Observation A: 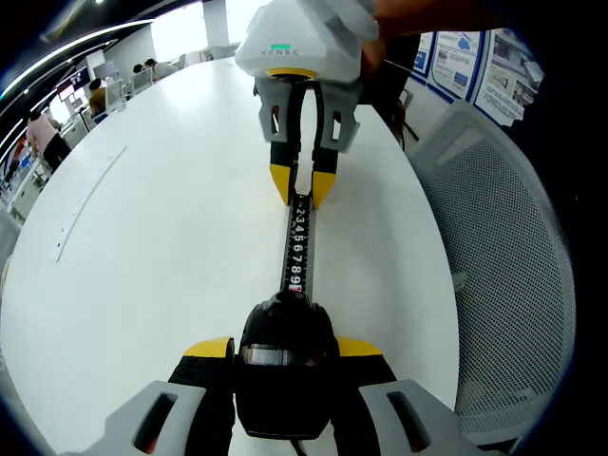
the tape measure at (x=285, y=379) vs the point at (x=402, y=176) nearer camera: the tape measure at (x=285, y=379)
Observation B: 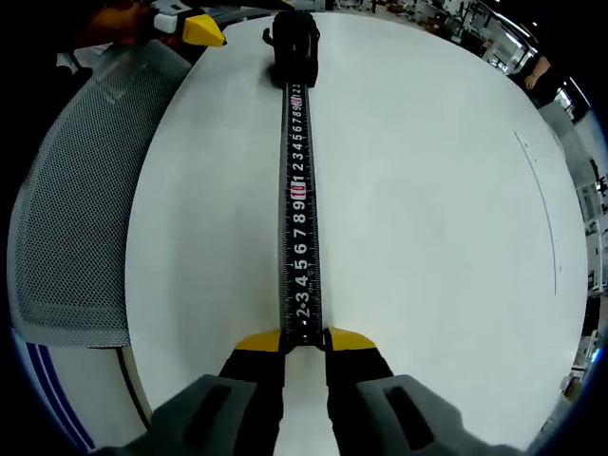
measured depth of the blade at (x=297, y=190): 13 cm
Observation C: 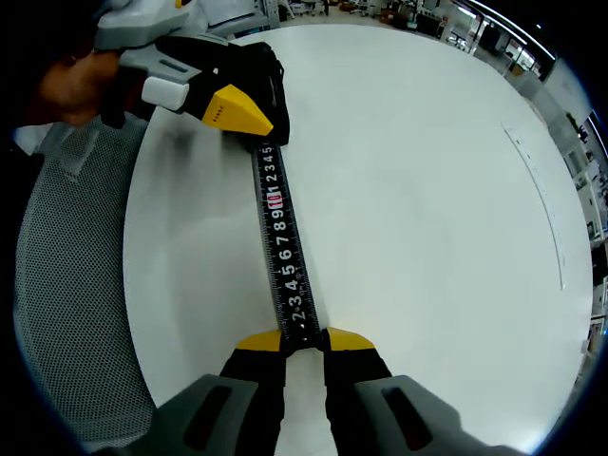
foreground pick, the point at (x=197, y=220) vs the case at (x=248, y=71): the case at (x=248, y=71)
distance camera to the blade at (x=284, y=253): 13 cm
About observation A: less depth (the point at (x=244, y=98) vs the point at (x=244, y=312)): the point at (x=244, y=312)
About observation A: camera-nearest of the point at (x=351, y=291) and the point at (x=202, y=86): the point at (x=351, y=291)
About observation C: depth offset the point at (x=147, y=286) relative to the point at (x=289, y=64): -8 cm
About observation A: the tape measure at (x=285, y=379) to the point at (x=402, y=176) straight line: 29 cm
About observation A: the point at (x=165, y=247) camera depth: 19 cm
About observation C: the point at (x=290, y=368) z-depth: 12 cm
